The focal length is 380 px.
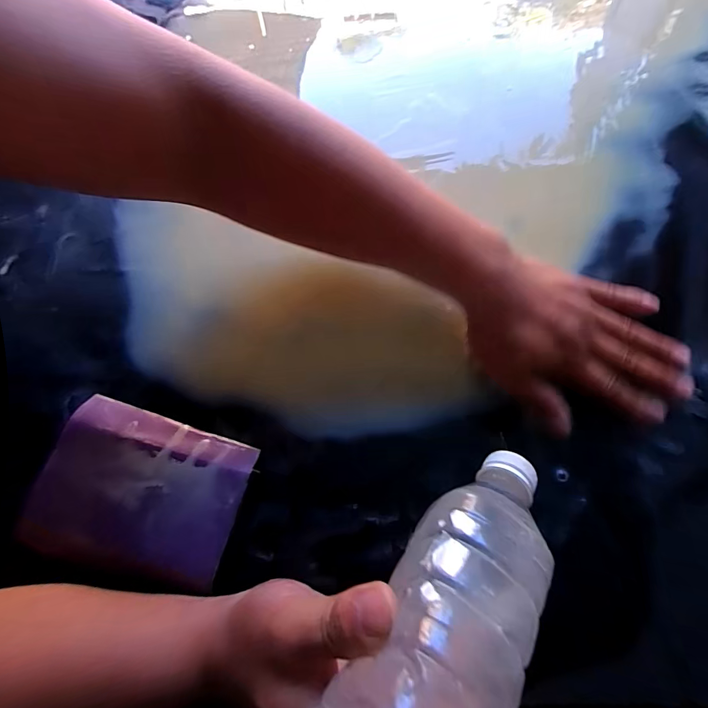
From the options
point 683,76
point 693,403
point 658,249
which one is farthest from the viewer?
point 683,76

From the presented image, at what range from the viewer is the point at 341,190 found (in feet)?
0.772

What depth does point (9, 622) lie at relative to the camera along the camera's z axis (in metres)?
0.223

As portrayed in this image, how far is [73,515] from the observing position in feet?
0.857

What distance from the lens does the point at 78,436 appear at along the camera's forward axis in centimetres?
27.0

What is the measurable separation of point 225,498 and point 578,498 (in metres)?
0.243

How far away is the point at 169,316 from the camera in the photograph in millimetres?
318

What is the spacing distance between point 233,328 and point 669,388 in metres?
0.334

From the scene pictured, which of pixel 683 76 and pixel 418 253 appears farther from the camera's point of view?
pixel 683 76

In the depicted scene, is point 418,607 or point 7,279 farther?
point 7,279

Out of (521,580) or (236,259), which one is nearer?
(521,580)

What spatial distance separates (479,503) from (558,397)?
0.124 meters

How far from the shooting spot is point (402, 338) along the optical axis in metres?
0.301

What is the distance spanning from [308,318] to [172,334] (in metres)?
0.112

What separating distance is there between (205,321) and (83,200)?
190 millimetres

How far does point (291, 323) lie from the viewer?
314mm

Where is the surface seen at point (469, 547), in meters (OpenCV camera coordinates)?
(0.050, 0.083, 0.163)

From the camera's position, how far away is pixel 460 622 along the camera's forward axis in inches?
5.44

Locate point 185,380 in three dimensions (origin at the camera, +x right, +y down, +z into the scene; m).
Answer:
(-0.132, 0.020, 0.299)

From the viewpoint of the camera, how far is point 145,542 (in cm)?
25.2

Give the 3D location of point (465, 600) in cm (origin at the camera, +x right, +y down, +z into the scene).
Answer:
(4.3, 9.4, 14.5)

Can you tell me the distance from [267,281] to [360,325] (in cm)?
8.8

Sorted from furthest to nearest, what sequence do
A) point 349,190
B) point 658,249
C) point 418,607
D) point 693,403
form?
1. point 658,249
2. point 693,403
3. point 349,190
4. point 418,607
